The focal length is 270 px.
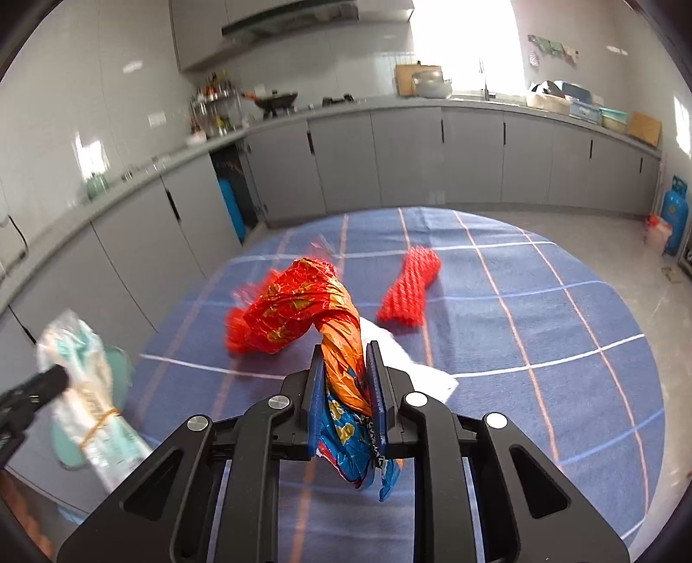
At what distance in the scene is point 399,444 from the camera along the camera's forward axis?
6.4cm

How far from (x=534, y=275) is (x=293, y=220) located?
177.1 centimetres

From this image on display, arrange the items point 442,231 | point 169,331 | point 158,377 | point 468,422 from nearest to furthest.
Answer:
point 468,422 → point 158,377 → point 169,331 → point 442,231

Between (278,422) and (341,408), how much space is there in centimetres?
3.5

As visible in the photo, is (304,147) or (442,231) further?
(304,147)

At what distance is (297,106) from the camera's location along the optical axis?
1.794 meters

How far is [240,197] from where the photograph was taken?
1.763 m

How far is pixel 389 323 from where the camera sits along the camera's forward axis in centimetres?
25.3

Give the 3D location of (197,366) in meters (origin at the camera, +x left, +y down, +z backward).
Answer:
(0.147, 0.084, -0.236)

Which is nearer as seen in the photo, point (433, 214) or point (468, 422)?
point (468, 422)

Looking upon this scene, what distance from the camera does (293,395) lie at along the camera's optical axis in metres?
0.084

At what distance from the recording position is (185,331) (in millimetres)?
277

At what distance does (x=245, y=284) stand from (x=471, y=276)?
0.279 metres

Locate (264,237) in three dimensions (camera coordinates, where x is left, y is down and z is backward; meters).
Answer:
(0.560, -0.339, -1.849)

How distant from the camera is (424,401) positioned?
0.074 metres

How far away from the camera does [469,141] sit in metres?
1.356

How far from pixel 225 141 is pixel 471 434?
5.433 feet
